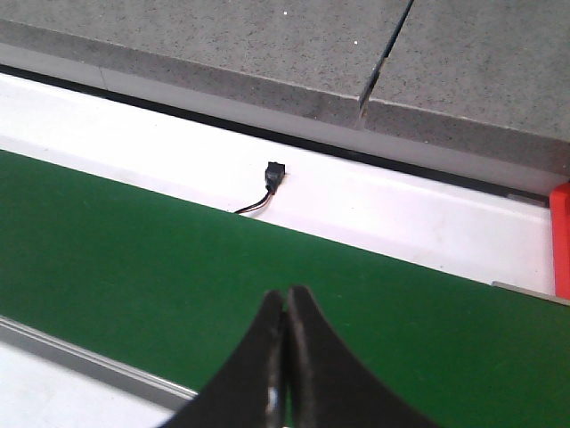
the surface at (40, 66) camera range: 24 inches
range to the surface at (305, 176): 20 inches
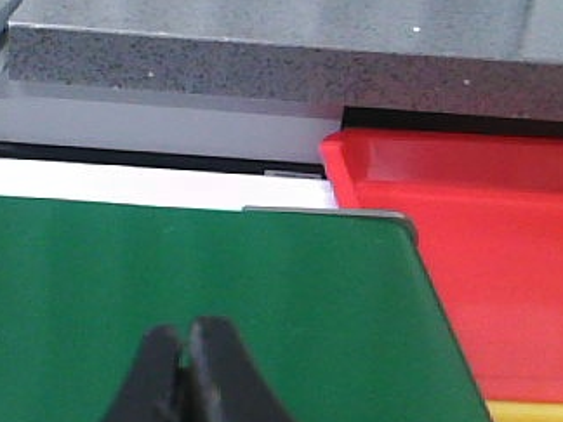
the surface at (463, 283) camera range: 19 inches
range to the surface at (544, 381): 17 inches
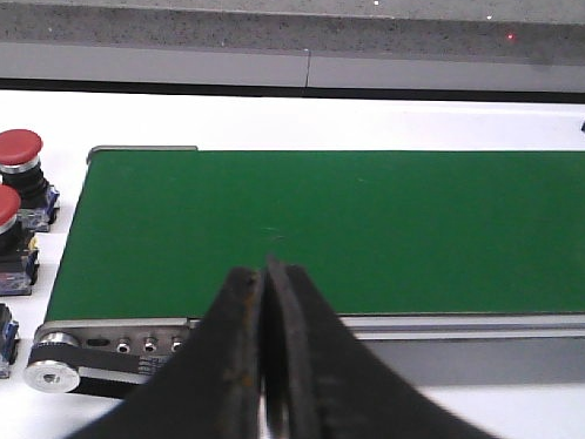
the surface at (449, 378) camera range: 15 inches
range to the surface at (291, 303): 4 inches
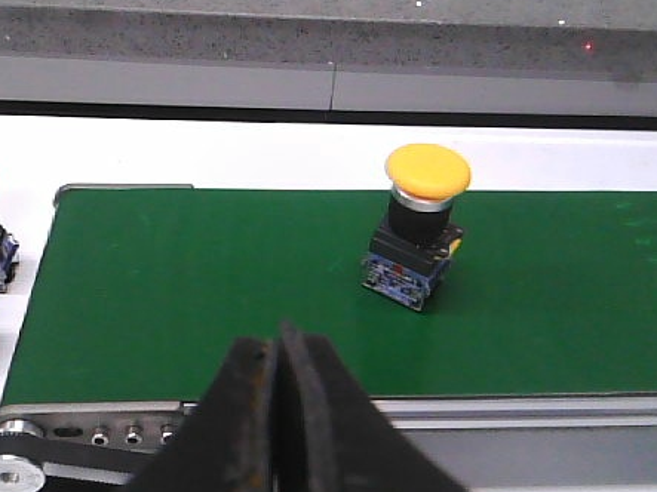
the surface at (33, 36) camera range: 21 inches
range to the surface at (650, 220): 17 inches
